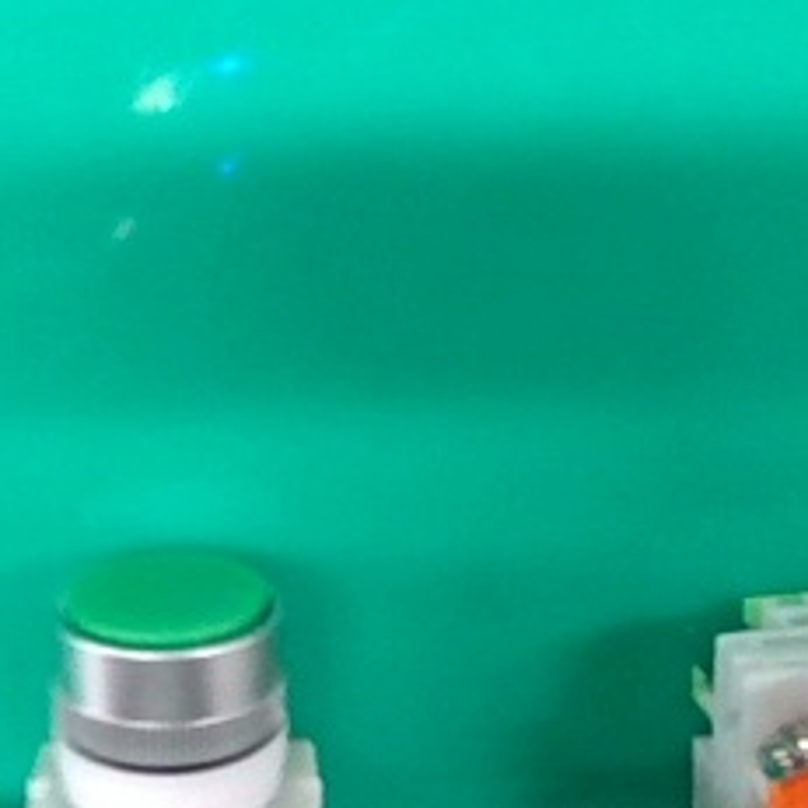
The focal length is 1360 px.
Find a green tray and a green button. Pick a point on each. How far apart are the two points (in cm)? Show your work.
Green tray: at (561, 173), depth ≈ 15.4 cm
Green button: at (166, 596), depth ≈ 16.4 cm
Difference in the image plane ≈ 6.7 cm
Depth difference = 16.4 − 15.4 = 1.0 cm
Distance = √(difference in the image plane² + depth difference²) = √(6.7² + 1.0²) = 6.8 cm
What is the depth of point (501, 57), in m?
0.150
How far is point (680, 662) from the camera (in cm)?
17.7
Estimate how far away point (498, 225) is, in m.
0.157
